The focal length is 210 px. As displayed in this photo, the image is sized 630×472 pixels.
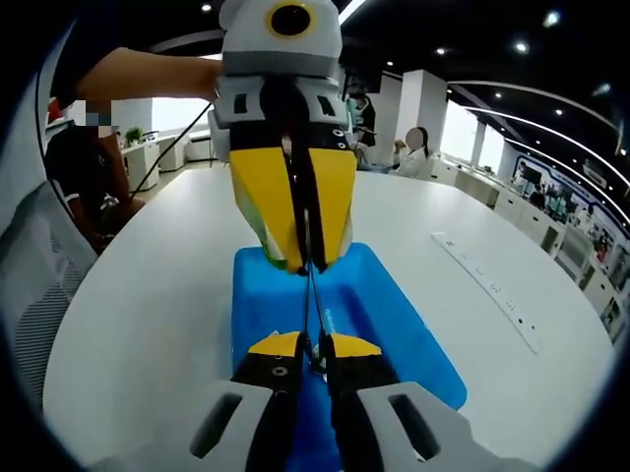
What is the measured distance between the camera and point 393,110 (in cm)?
363.5

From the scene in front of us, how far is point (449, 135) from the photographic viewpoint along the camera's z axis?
373.5 centimetres

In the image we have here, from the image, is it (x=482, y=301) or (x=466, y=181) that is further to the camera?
(x=466, y=181)

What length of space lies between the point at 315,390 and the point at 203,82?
27.5 cm

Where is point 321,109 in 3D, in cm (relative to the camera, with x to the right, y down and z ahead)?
(0.2, -7.1, 9.7)

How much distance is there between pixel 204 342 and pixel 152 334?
55 mm

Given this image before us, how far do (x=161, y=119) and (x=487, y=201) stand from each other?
249.45 inches

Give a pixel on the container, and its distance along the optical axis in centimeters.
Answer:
[395,324], 14.5 centimeters

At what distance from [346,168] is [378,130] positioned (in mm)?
4578

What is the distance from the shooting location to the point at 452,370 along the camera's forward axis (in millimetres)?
87

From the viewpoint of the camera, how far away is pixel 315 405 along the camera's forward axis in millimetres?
110

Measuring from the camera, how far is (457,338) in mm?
162

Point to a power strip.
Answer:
(493, 289)

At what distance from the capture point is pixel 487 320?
180 mm

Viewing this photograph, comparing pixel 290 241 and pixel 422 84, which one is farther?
pixel 422 84

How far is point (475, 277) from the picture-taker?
0.829 ft

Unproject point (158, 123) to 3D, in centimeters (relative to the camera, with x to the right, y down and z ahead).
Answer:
(-334.1, -249.2, 291.7)

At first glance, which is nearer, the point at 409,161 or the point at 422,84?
the point at 409,161

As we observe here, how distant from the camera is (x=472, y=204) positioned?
2.179ft
